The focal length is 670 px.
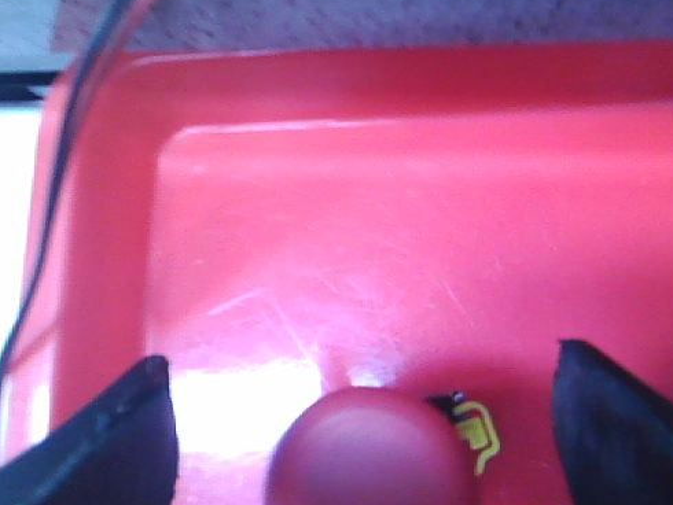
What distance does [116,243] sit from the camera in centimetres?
20.1

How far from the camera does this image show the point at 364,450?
0.118 m

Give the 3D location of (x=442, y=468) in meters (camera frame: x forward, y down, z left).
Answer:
(0.116, 0.036, -0.018)

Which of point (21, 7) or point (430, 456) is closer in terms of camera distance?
point (430, 456)

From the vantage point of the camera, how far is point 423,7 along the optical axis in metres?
0.134

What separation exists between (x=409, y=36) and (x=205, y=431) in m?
0.126

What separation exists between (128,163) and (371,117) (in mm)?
74

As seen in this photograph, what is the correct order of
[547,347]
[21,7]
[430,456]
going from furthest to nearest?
[547,347], [21,7], [430,456]

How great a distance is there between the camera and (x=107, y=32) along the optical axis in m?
0.137

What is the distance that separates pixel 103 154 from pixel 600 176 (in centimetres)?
14.4

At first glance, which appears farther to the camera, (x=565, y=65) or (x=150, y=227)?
(x=150, y=227)

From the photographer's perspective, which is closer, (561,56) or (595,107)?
(561,56)

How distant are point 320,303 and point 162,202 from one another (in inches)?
2.38

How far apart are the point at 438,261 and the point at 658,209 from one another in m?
0.064

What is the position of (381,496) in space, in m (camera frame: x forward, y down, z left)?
(0.116, 0.041, -0.008)

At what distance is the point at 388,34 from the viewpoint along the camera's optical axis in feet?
0.479

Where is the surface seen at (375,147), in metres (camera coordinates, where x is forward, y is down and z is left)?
(0.206, -0.032, -0.012)

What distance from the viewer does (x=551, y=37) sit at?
0.470 feet

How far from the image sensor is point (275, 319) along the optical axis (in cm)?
20.4

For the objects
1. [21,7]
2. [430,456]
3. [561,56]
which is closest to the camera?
[430,456]

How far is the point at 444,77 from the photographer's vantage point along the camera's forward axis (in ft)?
0.595

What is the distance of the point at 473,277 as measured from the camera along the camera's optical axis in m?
0.196

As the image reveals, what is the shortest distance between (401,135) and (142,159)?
8.0 cm
